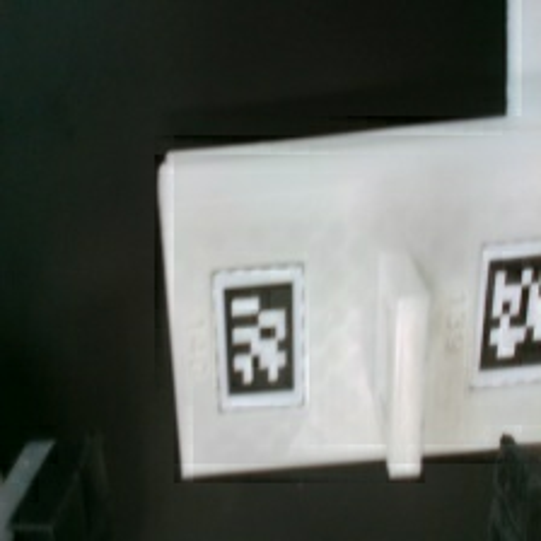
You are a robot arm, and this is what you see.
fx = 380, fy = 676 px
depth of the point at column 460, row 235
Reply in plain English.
Around 10.3 centimetres.
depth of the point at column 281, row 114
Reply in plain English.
Around 11.0 centimetres.
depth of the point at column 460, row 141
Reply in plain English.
Around 9.8 centimetres.
